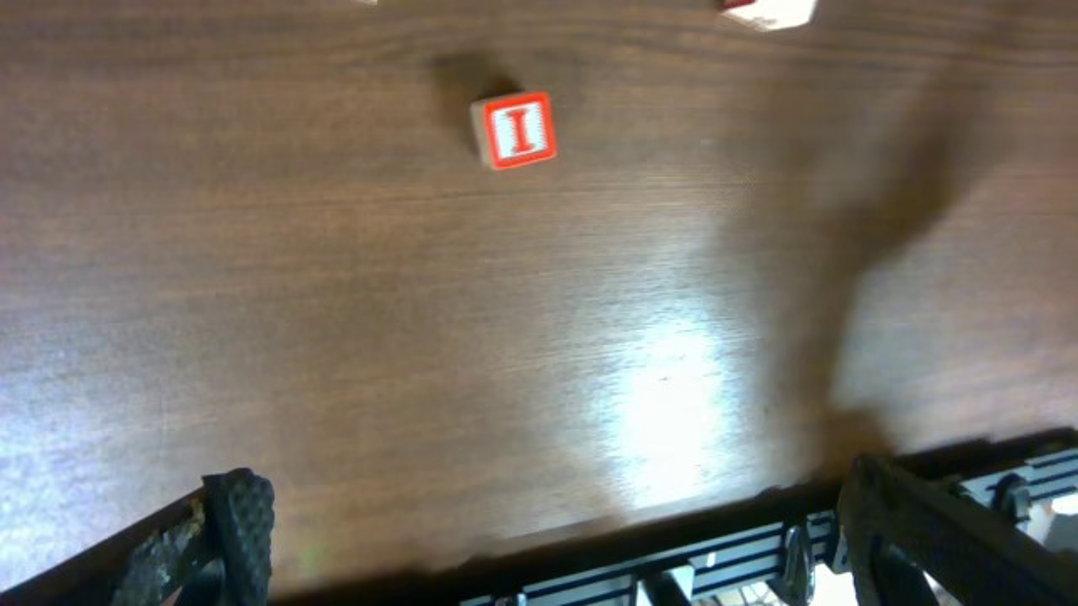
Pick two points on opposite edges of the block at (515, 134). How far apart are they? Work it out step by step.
Actual span ≈ 3.1 cm
Edges: (508, 97), (522, 166)
Apparent span = √((522 - 508)² + (166 - 97)²) = 70 px
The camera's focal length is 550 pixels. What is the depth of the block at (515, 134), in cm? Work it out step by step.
Distance = focal length · actual span / apparent span = 550 · 3.1 / 70 = 24.4 cm
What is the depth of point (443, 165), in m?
0.272
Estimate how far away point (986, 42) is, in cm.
33.7
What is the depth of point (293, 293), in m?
0.273
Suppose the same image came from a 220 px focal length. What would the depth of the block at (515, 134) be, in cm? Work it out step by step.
Distance = focal length · actual span / apparent span = 220 · 3.1 / 70 = 9.7 cm
